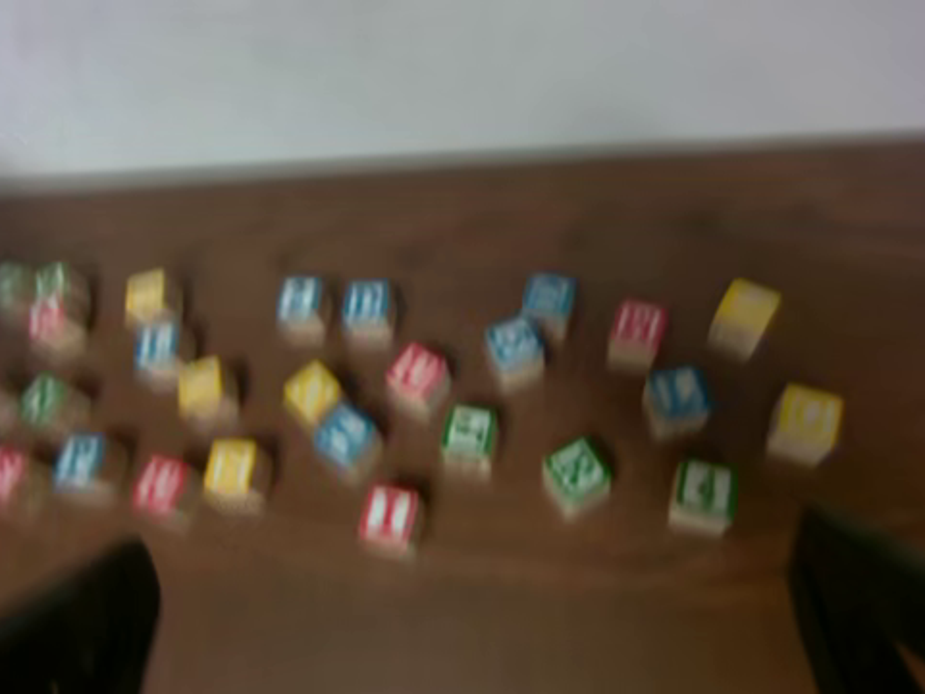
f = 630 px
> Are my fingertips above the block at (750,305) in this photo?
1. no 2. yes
1
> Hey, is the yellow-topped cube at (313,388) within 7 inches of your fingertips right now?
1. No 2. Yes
1
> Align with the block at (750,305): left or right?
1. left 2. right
2
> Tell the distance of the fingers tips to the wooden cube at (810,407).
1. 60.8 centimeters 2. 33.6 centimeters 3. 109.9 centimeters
2
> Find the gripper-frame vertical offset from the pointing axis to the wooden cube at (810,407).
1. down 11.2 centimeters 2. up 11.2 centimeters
1
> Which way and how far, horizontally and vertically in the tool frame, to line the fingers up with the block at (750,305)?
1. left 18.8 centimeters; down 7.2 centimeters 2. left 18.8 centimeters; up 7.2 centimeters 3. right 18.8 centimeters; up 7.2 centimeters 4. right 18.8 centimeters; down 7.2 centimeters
4
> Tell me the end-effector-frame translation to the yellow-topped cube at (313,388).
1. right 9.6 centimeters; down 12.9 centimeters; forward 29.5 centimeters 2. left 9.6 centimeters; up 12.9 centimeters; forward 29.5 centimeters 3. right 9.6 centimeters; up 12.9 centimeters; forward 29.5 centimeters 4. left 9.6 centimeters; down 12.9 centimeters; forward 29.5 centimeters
4
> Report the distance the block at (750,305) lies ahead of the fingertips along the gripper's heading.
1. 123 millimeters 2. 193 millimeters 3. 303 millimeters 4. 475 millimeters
3
